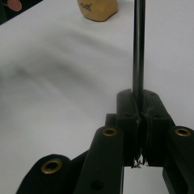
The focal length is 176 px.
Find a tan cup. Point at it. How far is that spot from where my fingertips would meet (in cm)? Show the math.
Where the fingertips would meet: pixel (132, 107), depth ≈ 11.2 cm
Tan cup: pixel (98, 9), depth ≈ 34.6 cm
Forward = object depth − fingertip depth = 34.6 − 11.2 = 23.4 cm
Right of the fingertips ≈ -4.7 cm
Down from the fingertips ≈ -18.0 cm
Distance = √(forward² + right² + down²) = √(23.4² + (-4.7)² + (-18.0)²) = 29.9 cm
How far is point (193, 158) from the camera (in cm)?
5.8
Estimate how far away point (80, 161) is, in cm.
6.6
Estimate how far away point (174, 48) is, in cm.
27.5
